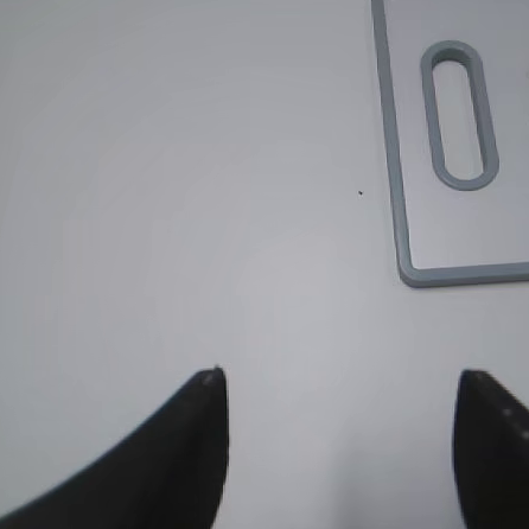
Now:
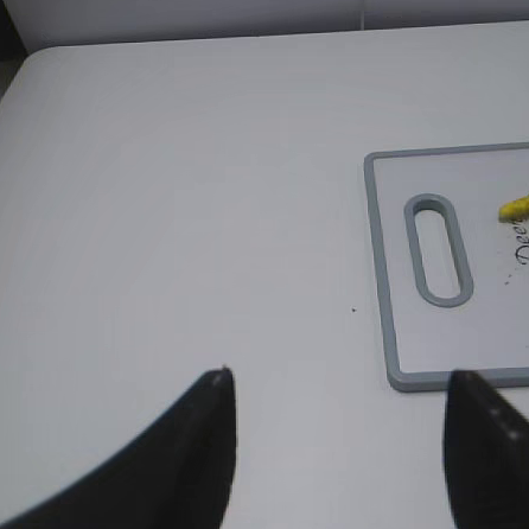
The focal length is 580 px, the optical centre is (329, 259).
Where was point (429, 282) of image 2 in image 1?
[448, 159]
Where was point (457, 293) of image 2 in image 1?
[479, 173]
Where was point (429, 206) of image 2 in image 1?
[451, 57]
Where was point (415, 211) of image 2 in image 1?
[434, 64]
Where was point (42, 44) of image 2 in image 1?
out of view
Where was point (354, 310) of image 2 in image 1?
[361, 192]
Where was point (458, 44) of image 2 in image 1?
out of view
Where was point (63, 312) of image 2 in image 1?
[36, 197]
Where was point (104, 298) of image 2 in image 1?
[80, 180]
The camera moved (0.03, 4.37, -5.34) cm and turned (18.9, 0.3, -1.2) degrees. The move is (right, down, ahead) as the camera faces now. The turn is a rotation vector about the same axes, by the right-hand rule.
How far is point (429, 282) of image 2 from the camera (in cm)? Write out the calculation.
Match in image 1: (448, 159)
Lens distortion: small
With the camera's turn undone = (448, 159) rotated by (-18.9, -0.3, 1.2) degrees = (445, 355)
Parallax in y = 355 − 282 = 73 px
Pixels from centre = 355 − 259 = 96 px
Depth = (focal length × move down − pixels from centre × move ahead) / parallax = (580 × 4.37 − 96 × (-5.34)) / 73 = (2534.6 − (-512.64)) / 73 = 3047.24 / 73 = 41.7 cm
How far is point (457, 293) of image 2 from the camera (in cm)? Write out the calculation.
Match in image 1: (479, 173)
Lens distortion: small
With the camera's turn undone = (479, 173) rotated by (-18.9, -0.3, 1.2) degrees = (476, 369)
Parallax in y = 369 − 293 = 76 px
Pixels from centre = 369 − 259 = 110 px
Depth = (focal length × move down − pixels from centre × move ahead) / parallax = (580 × 4.37 − 110 × (-5.34)) / 76 = (2534.6 − (-587.4)) / 76 = 3122 / 76 = 41.1 cm
